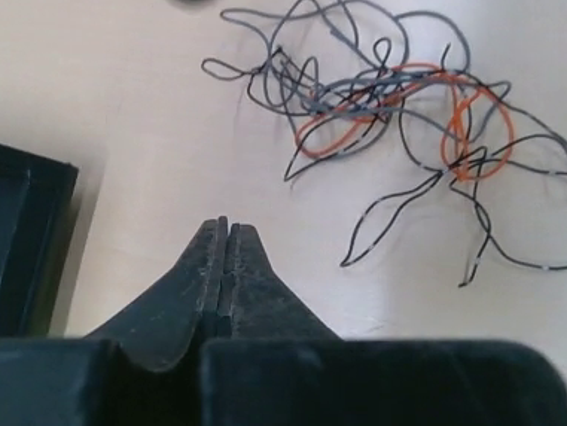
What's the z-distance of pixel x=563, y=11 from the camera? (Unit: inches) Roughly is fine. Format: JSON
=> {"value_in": 12}
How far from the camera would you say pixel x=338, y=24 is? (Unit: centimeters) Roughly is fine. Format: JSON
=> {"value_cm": 34}
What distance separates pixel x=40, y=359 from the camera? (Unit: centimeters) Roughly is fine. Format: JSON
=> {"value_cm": 3}
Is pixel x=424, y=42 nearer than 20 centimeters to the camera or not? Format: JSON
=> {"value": false}
